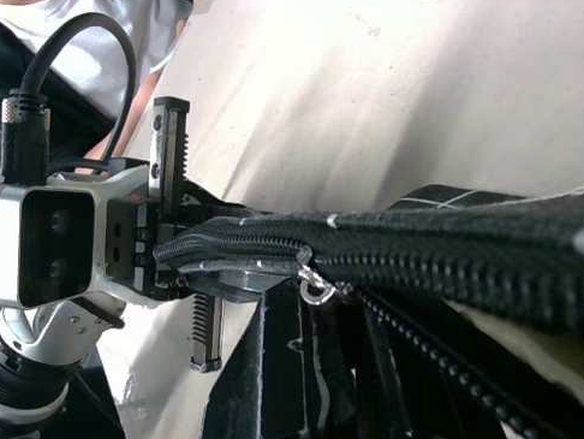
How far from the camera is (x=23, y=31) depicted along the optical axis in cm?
84.3

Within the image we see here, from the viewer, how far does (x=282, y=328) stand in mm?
69

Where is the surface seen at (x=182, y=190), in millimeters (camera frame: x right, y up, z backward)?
(-46, 12, -199)

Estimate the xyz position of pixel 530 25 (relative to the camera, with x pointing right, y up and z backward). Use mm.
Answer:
(102, 83, -208)

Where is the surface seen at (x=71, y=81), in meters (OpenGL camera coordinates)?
(-0.418, 0.262, -0.891)

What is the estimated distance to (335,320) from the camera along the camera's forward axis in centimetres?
7.1

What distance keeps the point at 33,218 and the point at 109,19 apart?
10.7 centimetres

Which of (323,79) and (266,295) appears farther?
(323,79)

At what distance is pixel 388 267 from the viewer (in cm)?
6.8

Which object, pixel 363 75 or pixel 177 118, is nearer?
pixel 177 118

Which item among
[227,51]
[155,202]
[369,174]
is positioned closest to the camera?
[155,202]

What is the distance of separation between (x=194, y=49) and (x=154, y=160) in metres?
0.416

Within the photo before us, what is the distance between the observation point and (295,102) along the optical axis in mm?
336

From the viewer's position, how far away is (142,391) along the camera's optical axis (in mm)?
364

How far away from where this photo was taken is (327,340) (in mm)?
68

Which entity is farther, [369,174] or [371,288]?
[369,174]

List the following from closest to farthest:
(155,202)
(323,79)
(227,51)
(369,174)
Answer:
(155,202) < (369,174) < (323,79) < (227,51)

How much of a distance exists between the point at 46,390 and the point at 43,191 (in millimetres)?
190

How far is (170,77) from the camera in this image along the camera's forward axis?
1.999ft

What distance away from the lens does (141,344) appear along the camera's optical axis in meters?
0.396

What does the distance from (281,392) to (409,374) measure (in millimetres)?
17

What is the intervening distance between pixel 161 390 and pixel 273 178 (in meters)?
0.175
